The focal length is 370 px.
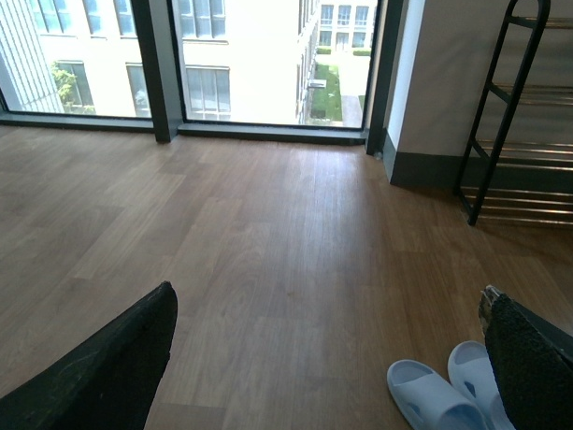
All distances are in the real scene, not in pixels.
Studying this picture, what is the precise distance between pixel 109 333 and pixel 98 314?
77.5 cm

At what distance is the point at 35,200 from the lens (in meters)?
1.156

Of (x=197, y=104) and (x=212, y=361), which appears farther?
(x=197, y=104)

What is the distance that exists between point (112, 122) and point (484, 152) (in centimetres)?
158.1

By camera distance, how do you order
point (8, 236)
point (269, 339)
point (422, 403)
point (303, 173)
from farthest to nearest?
point (303, 173), point (8, 236), point (269, 339), point (422, 403)

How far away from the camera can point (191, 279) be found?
833mm

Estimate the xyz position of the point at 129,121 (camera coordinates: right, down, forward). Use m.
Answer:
(-0.744, -0.441, 1.775)

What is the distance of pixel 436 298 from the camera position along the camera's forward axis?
0.773m

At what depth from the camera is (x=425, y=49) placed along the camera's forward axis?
3.388 feet

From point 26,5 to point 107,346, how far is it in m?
2.188

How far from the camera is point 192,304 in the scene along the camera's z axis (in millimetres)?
770

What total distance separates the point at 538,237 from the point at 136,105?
1.749 m

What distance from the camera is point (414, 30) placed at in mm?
1067

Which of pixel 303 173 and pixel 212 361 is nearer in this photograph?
pixel 212 361

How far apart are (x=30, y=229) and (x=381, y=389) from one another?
98.0 cm

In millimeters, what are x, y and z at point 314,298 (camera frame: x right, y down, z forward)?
(59, 174, 778)

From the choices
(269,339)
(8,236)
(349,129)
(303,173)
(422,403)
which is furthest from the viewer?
(349,129)

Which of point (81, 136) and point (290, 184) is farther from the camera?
point (81, 136)

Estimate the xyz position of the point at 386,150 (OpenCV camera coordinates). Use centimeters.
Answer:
(37.0, -24.0, 137.7)

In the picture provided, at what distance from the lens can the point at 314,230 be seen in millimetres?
997

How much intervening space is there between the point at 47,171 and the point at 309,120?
110.5 centimetres

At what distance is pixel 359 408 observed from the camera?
0.578 m

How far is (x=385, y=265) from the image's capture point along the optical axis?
34.14 inches
